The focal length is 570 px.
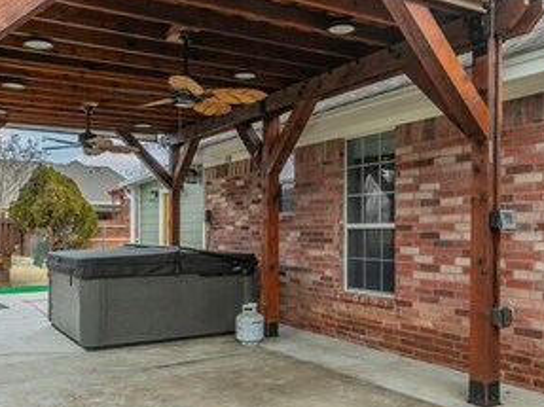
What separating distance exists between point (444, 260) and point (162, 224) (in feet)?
27.7

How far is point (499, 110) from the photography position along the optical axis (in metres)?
4.38

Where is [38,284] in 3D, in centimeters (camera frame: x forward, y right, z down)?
(1330, -548, 193)

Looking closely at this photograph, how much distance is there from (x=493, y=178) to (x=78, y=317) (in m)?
4.58

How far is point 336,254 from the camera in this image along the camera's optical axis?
699cm

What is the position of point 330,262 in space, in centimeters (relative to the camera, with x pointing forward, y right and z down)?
(707, 72, 74)

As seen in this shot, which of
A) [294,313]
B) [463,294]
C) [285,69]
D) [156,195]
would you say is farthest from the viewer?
[156,195]

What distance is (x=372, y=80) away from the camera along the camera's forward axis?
5923 mm

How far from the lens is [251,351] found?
20.5 ft

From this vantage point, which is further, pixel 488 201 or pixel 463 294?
pixel 463 294

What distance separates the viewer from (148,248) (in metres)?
8.14

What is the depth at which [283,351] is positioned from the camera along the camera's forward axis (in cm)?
624

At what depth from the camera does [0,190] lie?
24.1 metres

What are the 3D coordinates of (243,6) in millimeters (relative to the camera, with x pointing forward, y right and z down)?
(4626, -228, -1552)

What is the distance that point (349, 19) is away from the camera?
495 cm

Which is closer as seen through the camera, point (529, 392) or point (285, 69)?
point (529, 392)

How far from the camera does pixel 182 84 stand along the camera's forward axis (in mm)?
5369

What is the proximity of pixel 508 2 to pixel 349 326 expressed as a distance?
391cm

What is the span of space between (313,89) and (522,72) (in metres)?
2.41

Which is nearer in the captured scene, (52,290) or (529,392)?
(529,392)

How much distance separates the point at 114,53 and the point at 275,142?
219cm

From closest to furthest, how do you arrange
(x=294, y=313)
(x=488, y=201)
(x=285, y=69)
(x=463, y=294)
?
(x=488, y=201) < (x=463, y=294) < (x=285, y=69) < (x=294, y=313)

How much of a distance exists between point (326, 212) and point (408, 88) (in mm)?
2040
